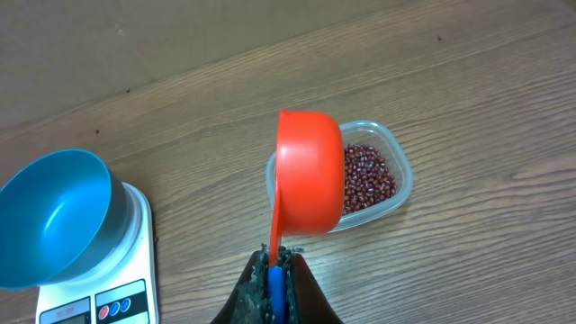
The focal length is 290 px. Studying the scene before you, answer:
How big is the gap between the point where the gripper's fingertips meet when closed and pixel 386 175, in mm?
291

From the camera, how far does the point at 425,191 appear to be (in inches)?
14.95

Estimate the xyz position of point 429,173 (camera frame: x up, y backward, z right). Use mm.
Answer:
(-17, -390, 193)

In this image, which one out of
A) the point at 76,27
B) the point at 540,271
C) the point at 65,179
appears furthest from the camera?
the point at 76,27

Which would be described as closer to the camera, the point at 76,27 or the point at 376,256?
the point at 376,256

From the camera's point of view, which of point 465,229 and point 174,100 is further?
point 174,100

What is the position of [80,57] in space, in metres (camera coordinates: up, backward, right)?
(0.176, -0.494, -0.349)

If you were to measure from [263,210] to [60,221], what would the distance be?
0.281 metres

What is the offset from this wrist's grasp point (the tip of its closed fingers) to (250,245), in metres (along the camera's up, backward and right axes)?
(-0.077, -0.290, -0.046)

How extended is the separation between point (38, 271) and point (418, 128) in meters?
0.534

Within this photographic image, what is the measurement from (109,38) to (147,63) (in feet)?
0.231

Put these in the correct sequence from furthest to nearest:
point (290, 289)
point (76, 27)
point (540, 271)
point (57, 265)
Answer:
point (76, 27) → point (57, 265) → point (540, 271) → point (290, 289)

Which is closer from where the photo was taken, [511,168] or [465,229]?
[465,229]

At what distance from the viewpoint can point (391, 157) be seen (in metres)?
0.346

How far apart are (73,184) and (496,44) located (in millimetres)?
684

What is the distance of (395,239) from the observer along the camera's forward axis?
35.7cm

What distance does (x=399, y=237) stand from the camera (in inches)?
14.11

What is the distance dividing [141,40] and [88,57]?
0.097 meters

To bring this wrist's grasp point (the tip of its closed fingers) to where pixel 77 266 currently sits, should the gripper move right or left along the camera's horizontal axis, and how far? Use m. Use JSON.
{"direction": "left", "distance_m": 0.227}

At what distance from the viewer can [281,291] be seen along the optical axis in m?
0.073

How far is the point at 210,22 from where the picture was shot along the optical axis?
499 millimetres

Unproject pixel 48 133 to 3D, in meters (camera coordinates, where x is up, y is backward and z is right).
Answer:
(0.051, -0.550, -0.450)

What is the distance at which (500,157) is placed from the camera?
0.384 meters

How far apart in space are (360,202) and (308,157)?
0.265 meters

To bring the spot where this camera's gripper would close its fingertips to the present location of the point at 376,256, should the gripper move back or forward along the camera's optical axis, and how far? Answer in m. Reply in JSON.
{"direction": "forward", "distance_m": 0.257}

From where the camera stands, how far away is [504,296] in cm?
31.2

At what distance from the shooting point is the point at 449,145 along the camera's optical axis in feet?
1.325
